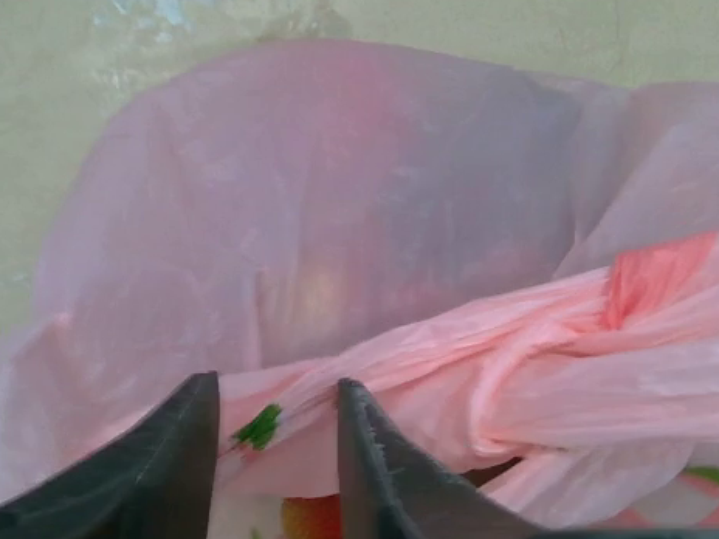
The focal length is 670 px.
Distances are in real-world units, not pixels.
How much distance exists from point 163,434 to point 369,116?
0.23 m

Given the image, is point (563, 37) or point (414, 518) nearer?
point (414, 518)

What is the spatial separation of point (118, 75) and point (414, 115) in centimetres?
14.5

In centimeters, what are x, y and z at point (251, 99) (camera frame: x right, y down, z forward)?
(-5.1, -7.9, 30.9)

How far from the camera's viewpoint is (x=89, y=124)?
31.7cm

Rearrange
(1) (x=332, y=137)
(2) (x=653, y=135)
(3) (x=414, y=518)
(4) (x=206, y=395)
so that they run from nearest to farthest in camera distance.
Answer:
(3) (x=414, y=518), (4) (x=206, y=395), (1) (x=332, y=137), (2) (x=653, y=135)

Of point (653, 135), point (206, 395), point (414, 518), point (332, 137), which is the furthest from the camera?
point (653, 135)

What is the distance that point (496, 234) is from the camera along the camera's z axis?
0.31 meters

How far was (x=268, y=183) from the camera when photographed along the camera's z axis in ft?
0.97

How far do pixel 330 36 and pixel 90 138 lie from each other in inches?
5.02

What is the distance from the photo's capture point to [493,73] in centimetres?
33.1

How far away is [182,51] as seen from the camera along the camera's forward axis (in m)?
0.32

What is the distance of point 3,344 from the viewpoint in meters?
0.31

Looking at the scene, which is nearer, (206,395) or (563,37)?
(206,395)

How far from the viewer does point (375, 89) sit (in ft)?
1.05

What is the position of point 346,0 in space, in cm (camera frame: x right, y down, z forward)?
(-0.7, -13.2, 32.8)

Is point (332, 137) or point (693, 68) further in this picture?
point (693, 68)

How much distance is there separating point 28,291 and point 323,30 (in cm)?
19.2

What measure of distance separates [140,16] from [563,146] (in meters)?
0.22

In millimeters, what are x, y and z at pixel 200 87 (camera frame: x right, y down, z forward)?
(-76, -86, 312)

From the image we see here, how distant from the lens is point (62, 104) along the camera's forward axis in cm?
31.6

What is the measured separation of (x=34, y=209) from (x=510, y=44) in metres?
0.25

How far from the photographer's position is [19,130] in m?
0.32
